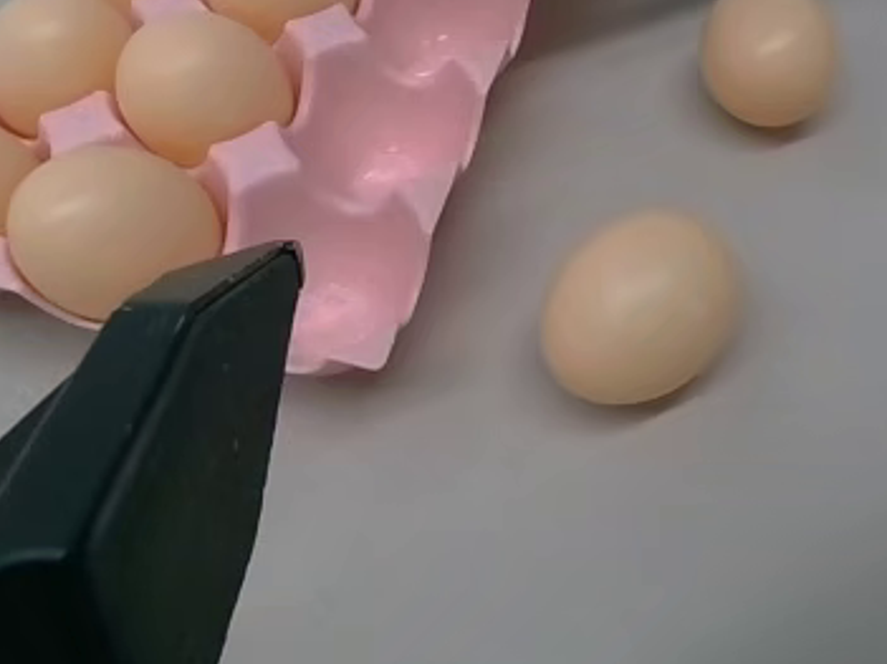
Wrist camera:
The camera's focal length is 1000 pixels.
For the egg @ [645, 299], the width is 4.5 cm.
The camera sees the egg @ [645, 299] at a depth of 19.7 cm.
